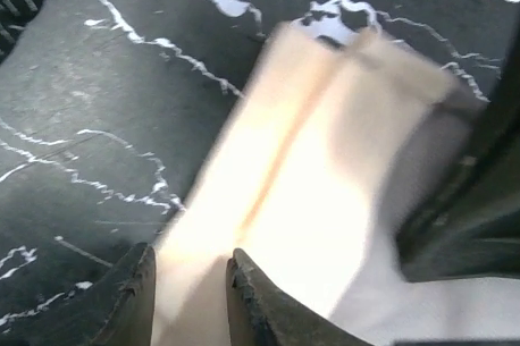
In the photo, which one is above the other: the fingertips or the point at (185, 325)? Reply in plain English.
The fingertips appear above the point at (185, 325) in the photo.
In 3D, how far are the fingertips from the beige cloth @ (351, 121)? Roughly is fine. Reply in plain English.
Close to 75 millimetres.
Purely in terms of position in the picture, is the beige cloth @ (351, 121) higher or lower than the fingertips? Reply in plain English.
In the picture, the beige cloth @ (351, 121) appears higher than the fingertips.
